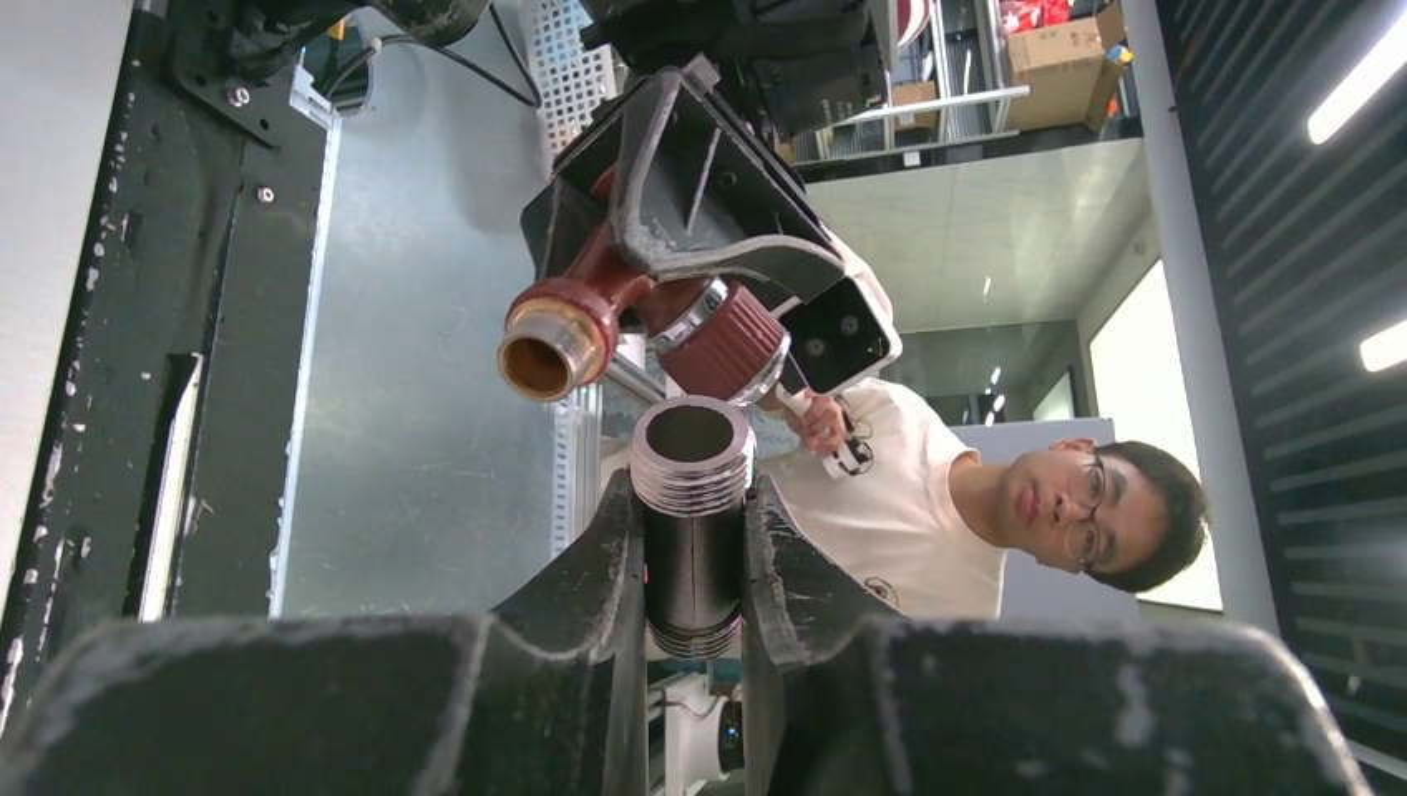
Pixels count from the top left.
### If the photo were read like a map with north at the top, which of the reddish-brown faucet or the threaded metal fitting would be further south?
The threaded metal fitting

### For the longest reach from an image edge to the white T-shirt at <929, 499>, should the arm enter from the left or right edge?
Left

